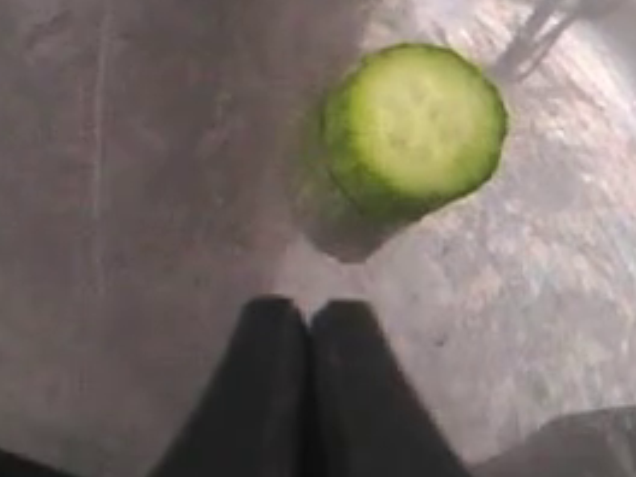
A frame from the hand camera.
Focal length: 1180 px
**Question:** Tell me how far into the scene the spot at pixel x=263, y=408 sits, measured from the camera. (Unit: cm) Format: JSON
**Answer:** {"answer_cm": 9.7}

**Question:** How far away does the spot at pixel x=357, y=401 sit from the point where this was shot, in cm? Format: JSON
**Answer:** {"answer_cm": 9.8}

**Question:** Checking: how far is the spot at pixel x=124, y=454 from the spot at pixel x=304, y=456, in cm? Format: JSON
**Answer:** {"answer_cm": 4.3}

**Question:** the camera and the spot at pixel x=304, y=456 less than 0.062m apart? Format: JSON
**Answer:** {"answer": false}

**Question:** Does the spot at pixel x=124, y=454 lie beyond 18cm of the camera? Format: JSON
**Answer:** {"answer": false}

